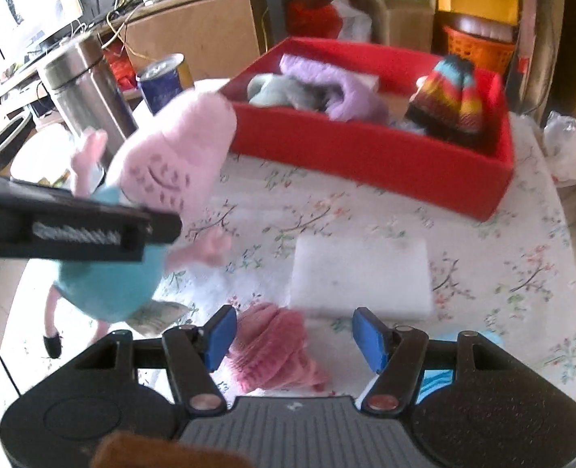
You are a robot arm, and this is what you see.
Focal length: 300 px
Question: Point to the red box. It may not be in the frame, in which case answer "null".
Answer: (352, 152)

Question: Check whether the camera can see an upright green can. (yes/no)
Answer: no

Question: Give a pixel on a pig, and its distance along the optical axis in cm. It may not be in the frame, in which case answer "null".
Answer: (170, 154), 15.1 cm

